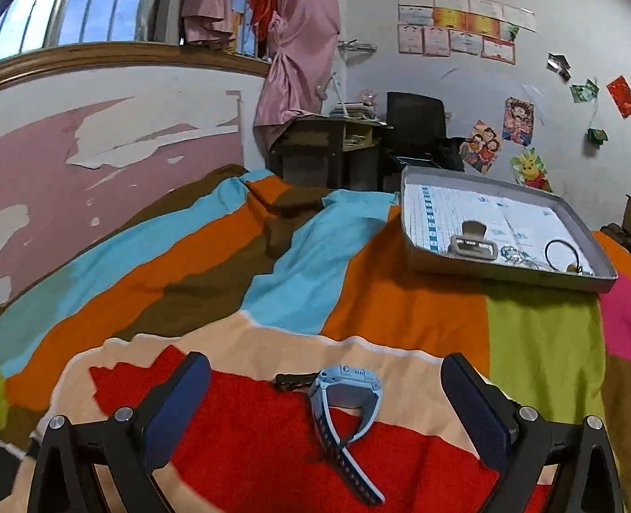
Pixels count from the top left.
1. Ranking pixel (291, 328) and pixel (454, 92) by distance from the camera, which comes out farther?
Pixel (454, 92).
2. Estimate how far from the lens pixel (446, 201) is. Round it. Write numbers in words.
Forty-two centimetres.
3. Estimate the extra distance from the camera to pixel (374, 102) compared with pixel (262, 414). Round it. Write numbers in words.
One hundred seventy-two centimetres.
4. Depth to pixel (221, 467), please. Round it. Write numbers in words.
Fifteen centimetres.
